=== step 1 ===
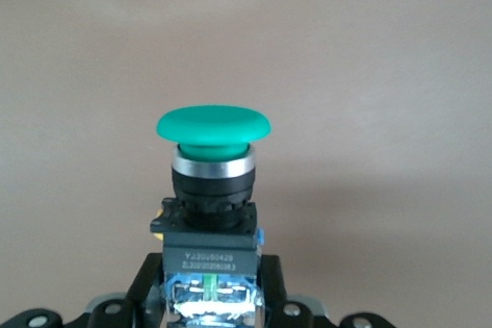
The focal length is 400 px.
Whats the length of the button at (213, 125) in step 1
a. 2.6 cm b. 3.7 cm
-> b
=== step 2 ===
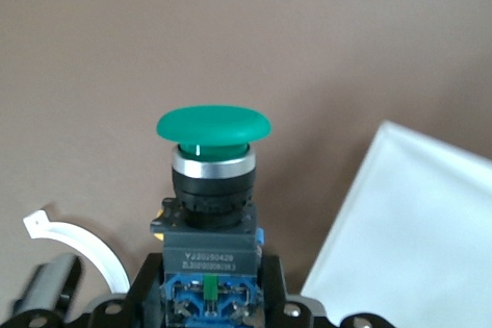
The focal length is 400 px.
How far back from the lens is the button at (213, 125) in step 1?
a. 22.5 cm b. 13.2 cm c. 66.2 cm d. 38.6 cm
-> b
